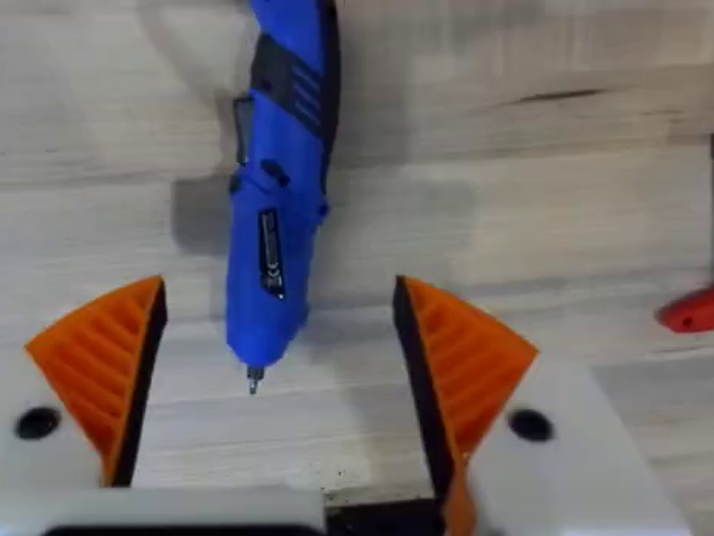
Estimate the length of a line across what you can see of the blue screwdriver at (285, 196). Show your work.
Physical size ≈ 5.0 cm
Endpoints: (231, 193), (326, 199)
Size in the image = sqrt((326 - 231)^2 + (199 - 193)^2) = 95 px
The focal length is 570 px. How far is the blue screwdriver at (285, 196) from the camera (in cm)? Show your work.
Distance from the camera = focal length * physical size / size in the image = 570 * 5.0 / 95 = 30.0 cm
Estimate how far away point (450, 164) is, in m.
0.333
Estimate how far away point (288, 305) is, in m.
0.310
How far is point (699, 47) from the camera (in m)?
0.319
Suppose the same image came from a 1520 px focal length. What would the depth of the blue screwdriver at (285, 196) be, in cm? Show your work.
Distance from the camera = focal length * physical size / size in the image = 1520 * 5.0 / 95 = 80.0 cm
